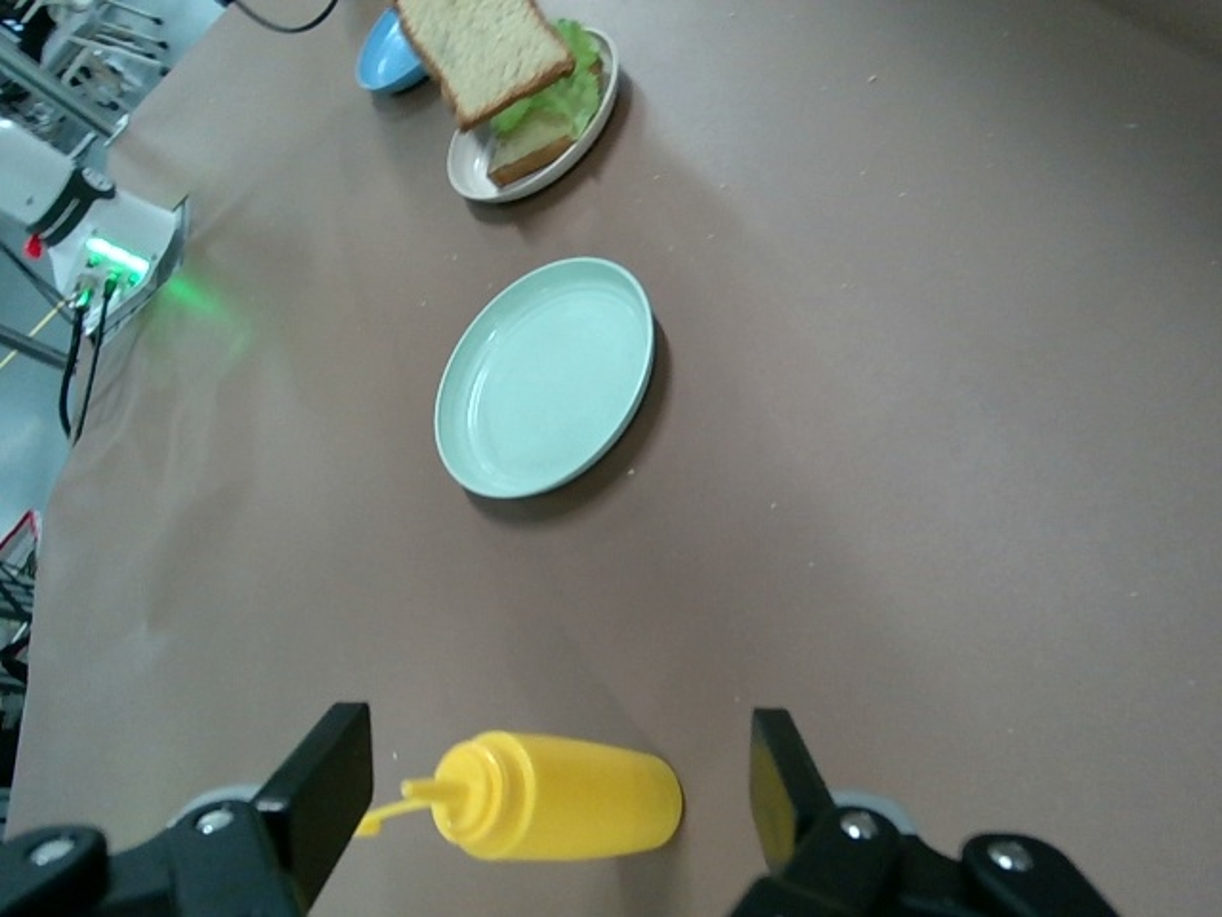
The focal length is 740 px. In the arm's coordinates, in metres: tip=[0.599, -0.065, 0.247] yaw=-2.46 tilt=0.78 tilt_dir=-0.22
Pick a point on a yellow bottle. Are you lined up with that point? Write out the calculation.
Yellow bottle: pixel (506, 793)
Going straight down, the gripper lands at: (859, 779)
Gap right in the image ≈ -0.104 m
Gap up in the image ≈ -0.006 m
Image right, in the arm's axes = (cos(yaw), sin(yaw)) = (cos(-2.46), sin(-2.46)) = (-0.777, -0.630)
Image up, in the arm's axes = (-sin(yaw), cos(yaw)) = (0.630, -0.777)
Move = gap right × image right + gap up × image up = -0.104 × (-0.777, -0.630) + (-0.006) × (0.630, -0.777) = (0.077, 0.070) m
Target = tip + move = (0.599, -0.065) + (0.077, 0.070) = (0.676, 0.005) m
Distance to move = √(0.077² + 0.070²) = 0.104 m
Lined up (within 0.02 m)? 0.104 ≥ 0.02, so no
